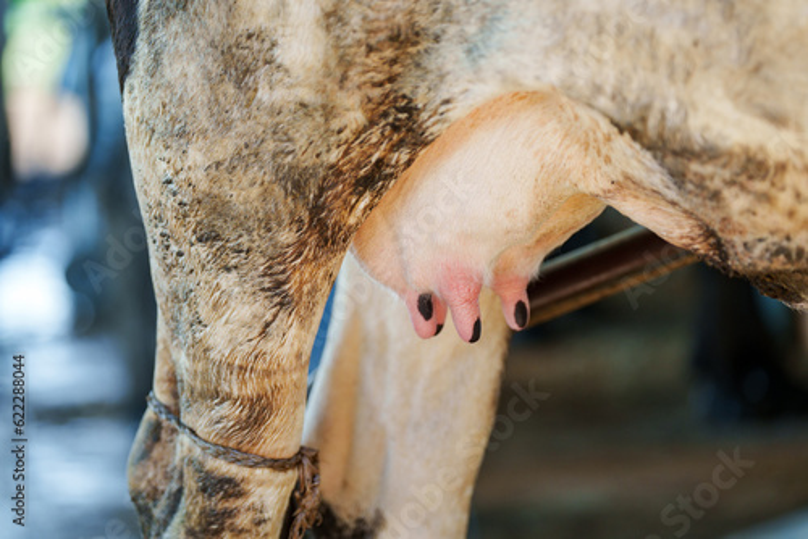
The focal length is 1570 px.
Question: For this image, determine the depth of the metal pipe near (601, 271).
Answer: About 2.00m.

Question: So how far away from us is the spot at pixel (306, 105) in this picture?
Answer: Close to 1.54m.

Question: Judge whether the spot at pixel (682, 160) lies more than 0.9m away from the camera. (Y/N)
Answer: Y.

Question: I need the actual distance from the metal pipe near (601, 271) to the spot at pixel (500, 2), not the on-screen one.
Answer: About 0.59m apart.

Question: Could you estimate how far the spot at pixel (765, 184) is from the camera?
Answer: I'd estimate 1.45m.

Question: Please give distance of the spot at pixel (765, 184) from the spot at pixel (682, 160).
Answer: It comes to 0.08m.

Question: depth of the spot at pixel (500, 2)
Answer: 1.49m from the camera.

